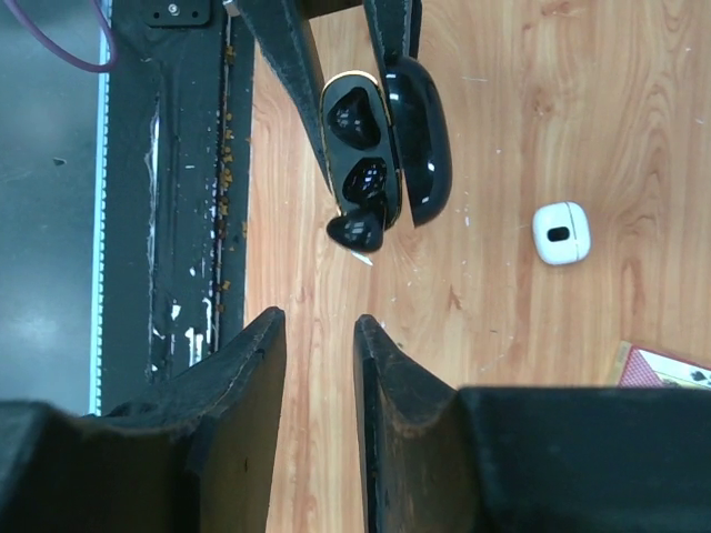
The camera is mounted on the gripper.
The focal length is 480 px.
[request] Of the surface at [311, 140] and the surface at [492, 399], which lies nearer to the camera?
[reply] the surface at [492, 399]
[request] What's the distance to the surface at [369, 121] from the camera position? Give it in cm.
[reply] 14.9 centimetres
[request] What's the depth of the surface at [538, 181] in this frame? Give it in cm.
[reply] 44.4 centimetres
